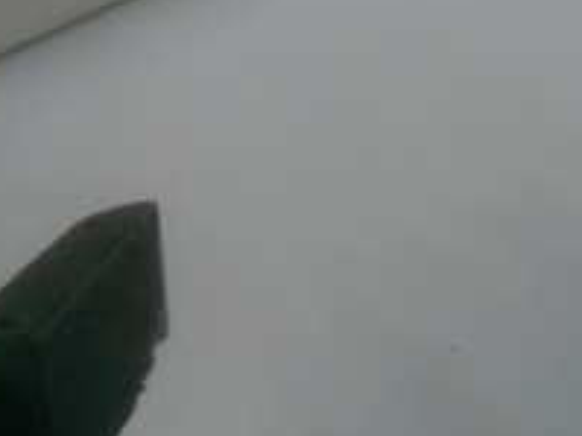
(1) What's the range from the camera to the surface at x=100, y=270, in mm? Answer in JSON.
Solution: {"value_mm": 79}
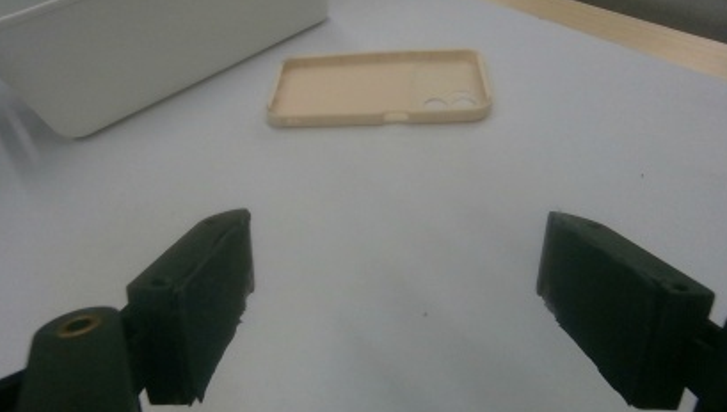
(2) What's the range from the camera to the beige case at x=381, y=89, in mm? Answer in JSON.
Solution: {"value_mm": 302}
